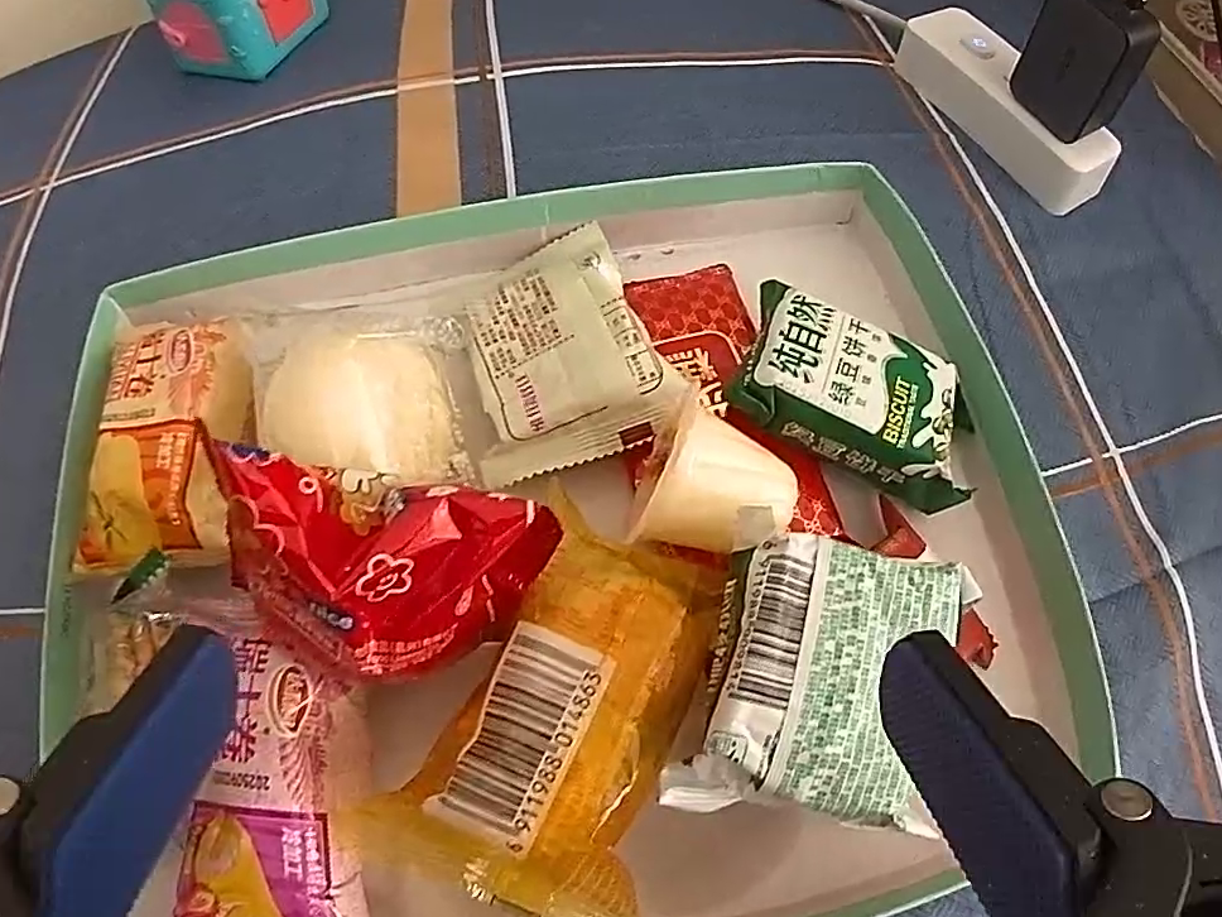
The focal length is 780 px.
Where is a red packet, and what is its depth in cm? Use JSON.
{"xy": [380, 577], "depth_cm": 15.2}
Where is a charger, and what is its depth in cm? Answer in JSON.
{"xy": [1095, 37], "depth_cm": 22.2}
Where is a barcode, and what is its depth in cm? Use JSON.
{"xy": [506, 777], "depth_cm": 14.7}
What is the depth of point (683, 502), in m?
0.180
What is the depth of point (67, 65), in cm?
39.8
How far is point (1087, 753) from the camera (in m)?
0.161
